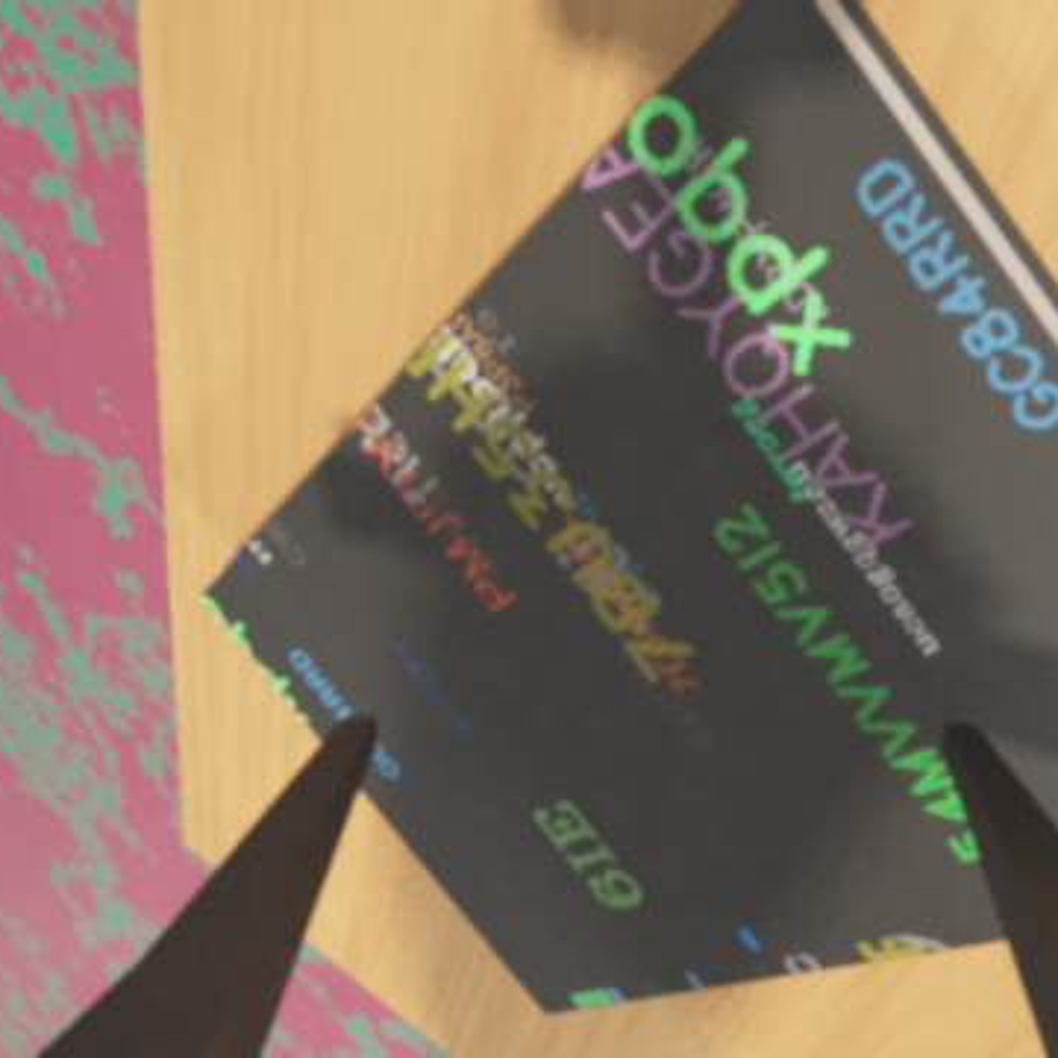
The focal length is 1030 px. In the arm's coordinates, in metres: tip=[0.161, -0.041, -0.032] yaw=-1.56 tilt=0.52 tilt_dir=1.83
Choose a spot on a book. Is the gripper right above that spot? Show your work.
Book: at (794, 568)
Where the gripper would land: (752, 615)
Error right in the image ≈ 0.006 m
Error up in the image ≈ 0.012 m
Image right, in the arm's axes = (cos(yaw), sin(yaw)) = (cos(-1.56), sin(-1.56)) = (0.011, -1.000)
Image up, in the arm's axes = (-sin(yaw), cos(yaw)) = (1.000, 0.011)
Move = error right × image right + error up × image up = 0.006 × (0.011, -1.000) + 0.012 × (1.000, 0.011) = (0.012, -0.006) m
New position = tip + move = (0.161, -0.041) + (0.012, -0.006) = (0.173, -0.047) m
Distance to move = √(0.012² + (-0.006)²) = 0.013 m
Lined up (within 0.02 m)? 0.013 < 0.02, so yes
